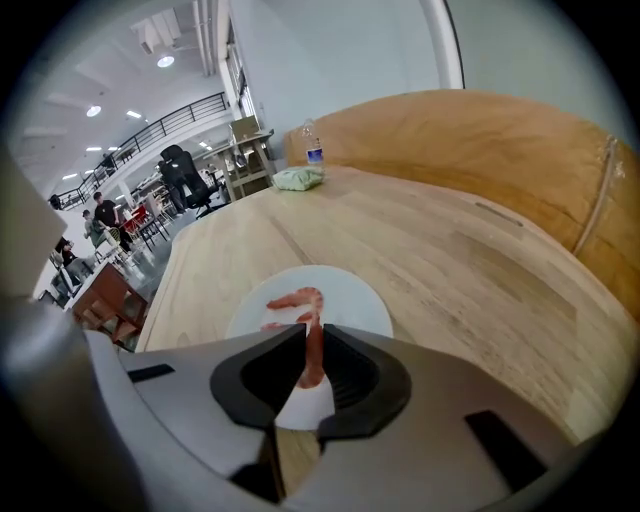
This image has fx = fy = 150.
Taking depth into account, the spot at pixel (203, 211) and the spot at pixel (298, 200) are 2621 mm apart.
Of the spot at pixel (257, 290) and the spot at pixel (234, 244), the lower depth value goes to the spot at pixel (257, 290).
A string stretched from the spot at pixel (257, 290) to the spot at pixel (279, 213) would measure 243 mm.
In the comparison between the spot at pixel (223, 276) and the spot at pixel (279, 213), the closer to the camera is the spot at pixel (223, 276).
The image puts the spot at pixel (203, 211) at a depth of 2136 mm.
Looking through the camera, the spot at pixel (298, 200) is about 417 mm away.
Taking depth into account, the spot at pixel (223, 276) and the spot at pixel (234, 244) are 96 mm apart.
